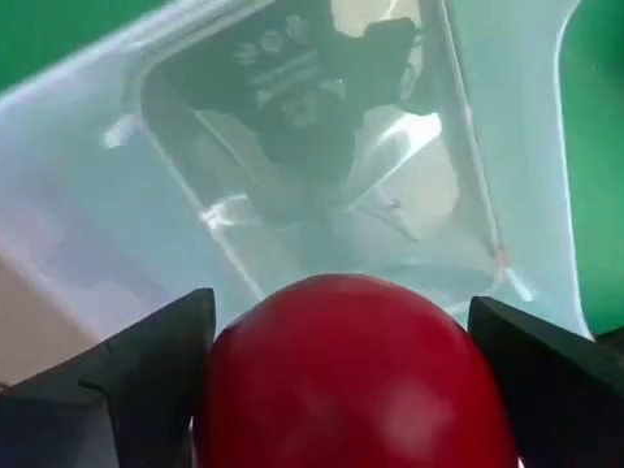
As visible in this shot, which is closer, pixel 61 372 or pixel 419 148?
pixel 61 372

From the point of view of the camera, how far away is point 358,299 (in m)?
0.080

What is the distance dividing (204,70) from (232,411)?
12.8 centimetres

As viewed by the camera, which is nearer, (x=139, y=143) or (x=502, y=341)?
(x=502, y=341)

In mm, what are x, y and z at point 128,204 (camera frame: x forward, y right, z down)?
(148, -65, -10)

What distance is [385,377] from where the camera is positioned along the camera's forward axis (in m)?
0.068

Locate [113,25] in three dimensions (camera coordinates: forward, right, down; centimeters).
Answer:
(15.0, -7.1, -7.5)

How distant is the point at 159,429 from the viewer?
0.074 meters

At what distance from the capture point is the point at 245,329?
0.081 metres

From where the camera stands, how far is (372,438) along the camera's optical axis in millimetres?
63

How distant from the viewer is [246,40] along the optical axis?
152 mm

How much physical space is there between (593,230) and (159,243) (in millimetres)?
205

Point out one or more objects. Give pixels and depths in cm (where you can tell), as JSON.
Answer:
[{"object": "red strawberry", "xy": [345, 371], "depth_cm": 6.8}, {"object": "clear basket", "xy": [280, 169]}]

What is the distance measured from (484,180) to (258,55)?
0.111 metres

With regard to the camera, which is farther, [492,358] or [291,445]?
[492,358]

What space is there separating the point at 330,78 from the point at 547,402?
128mm

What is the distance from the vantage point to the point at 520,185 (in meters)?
0.194

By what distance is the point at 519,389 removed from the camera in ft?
0.284
